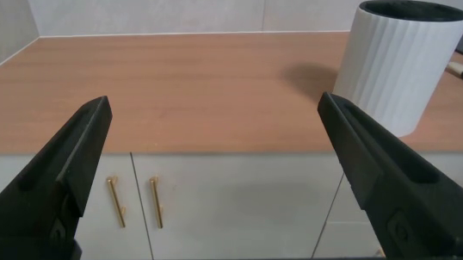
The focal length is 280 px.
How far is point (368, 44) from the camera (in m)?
0.422
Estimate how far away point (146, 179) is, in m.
0.527
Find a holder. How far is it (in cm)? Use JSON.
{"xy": [403, 61], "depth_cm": 40.5}
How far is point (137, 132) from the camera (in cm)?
49.6
